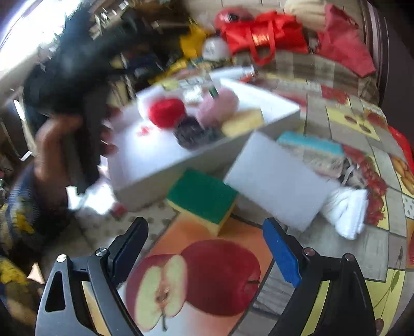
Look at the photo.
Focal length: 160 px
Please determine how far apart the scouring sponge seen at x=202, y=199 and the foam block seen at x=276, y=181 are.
6.4 centimeters
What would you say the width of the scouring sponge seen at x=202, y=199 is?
5.9 centimeters
